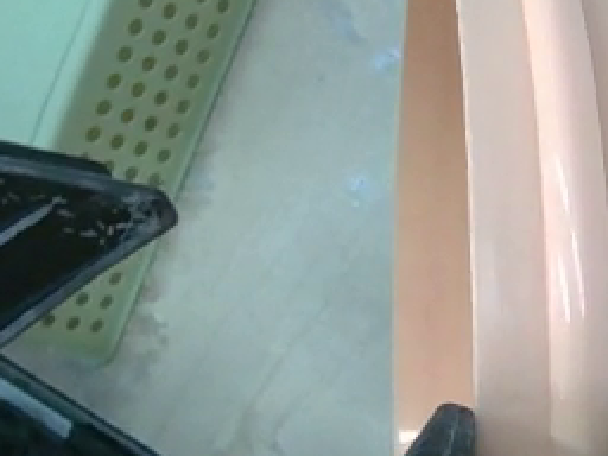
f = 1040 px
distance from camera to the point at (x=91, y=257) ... 33 centimetres
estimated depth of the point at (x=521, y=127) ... 14 centimetres
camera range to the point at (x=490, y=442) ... 13 centimetres
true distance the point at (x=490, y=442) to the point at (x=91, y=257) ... 21 centimetres
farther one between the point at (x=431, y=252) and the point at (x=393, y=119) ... the point at (x=393, y=119)
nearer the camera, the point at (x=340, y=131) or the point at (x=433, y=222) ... the point at (x=433, y=222)
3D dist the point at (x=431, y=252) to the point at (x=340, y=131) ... 30 centimetres
